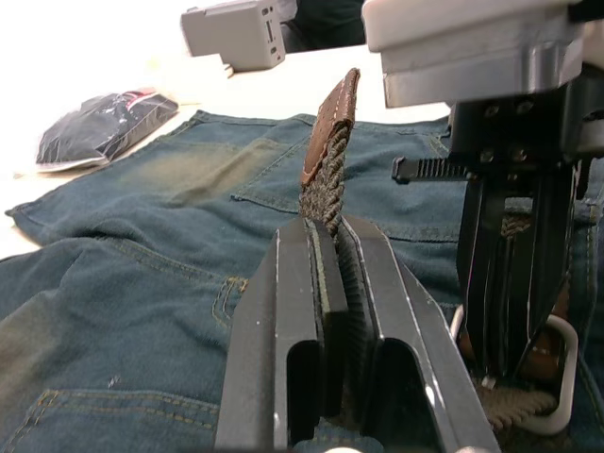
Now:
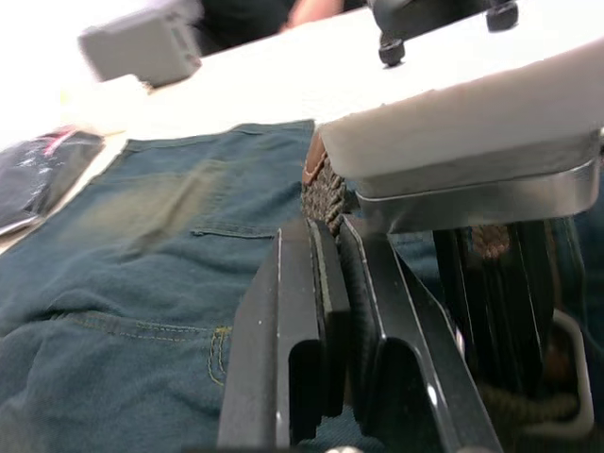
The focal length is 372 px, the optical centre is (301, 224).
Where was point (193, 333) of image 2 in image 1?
[208, 277]
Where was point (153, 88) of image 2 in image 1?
[234, 72]
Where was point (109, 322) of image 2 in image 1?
[139, 251]
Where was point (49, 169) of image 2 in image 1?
[125, 120]
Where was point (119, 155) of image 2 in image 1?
[187, 122]
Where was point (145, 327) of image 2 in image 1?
[168, 263]
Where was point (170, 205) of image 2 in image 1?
[220, 170]
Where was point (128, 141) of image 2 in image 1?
[199, 111]
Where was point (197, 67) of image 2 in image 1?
[280, 61]
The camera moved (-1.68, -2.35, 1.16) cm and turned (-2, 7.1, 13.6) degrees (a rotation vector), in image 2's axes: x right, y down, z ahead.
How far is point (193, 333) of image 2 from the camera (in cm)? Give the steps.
In image 1: (208, 277)
Lens distortion: small
With the camera's turn undone = (208, 277) rotated by (2, -7.1, -13.6) degrees = (173, 292)
Disparity in y = 292 − 333 = -41 px
Pixels from centre = 292 − 224 = 68 px
Depth = (focal length × move down − pixels from centre × move ahead) ÷ disparity = (372 × (-2.35) − 68 × 1.16) ÷ (-41) = (-874.2 − 78.88) ÷ (-41) = -953.08 ÷ (-41) = 23.2 cm
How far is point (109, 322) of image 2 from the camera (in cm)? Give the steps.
In image 1: (139, 251)
Lens distortion: small
With the camera's turn undone = (139, 251) rotated by (2, -7.1, -13.6) degrees = (92, 285)
Disparity in y = 285 − 322 = -37 px
Pixels from centre = 285 − 224 = 61 px
Depth = (focal length × move down − pixels from centre × move ahead) ÷ disparity = (372 × (-2.35) − 61 × 1.16) ÷ (-37) = (-874.2 − 70.76) ÷ (-37) = -944.96 ÷ (-37) = 25.5 cm
